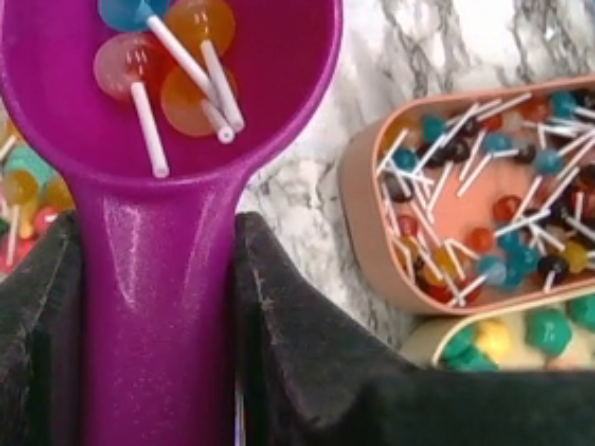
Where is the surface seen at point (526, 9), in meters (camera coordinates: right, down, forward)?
(0.132, -0.124, 0.486)

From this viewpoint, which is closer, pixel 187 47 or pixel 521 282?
pixel 187 47

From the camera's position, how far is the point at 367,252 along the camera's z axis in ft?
1.310

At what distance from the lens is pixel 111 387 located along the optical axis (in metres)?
0.120

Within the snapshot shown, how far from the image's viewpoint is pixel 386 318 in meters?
0.423

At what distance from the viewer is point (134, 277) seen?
0.120 meters

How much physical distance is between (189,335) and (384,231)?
264mm

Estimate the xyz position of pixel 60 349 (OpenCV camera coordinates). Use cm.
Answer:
(-2.7, 1.4, 9.4)

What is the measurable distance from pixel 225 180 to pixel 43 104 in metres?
0.034

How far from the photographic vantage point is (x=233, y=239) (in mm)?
125

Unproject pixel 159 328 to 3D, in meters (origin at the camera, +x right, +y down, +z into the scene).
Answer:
(-0.020, 0.015, 0.120)

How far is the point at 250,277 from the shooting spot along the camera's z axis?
11.0 cm

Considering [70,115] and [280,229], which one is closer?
[70,115]

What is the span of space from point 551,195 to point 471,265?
5.8 cm

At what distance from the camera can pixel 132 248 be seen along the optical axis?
12.1cm

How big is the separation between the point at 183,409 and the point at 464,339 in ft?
1.006

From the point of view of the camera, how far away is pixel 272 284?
10.6 centimetres

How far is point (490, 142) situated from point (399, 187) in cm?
6.2

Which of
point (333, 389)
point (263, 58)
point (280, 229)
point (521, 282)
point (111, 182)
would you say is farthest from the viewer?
point (521, 282)

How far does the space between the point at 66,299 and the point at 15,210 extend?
235 millimetres

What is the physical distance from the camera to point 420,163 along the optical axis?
0.423m

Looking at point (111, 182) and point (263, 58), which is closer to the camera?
point (111, 182)

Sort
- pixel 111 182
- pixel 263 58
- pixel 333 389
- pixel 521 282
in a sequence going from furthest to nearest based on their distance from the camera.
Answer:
1. pixel 521 282
2. pixel 263 58
3. pixel 111 182
4. pixel 333 389
